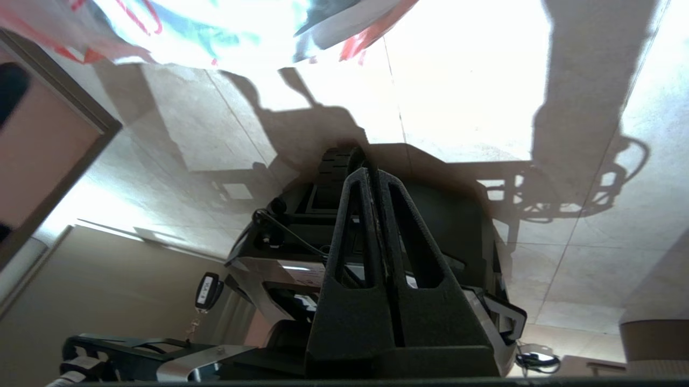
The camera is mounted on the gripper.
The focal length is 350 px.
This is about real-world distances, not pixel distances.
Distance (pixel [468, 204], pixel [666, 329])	75 cm.
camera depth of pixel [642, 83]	43 cm.
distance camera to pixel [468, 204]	66 cm.
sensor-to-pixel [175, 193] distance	96 cm.
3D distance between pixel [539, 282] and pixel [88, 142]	112 cm.
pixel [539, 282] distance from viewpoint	92 cm.
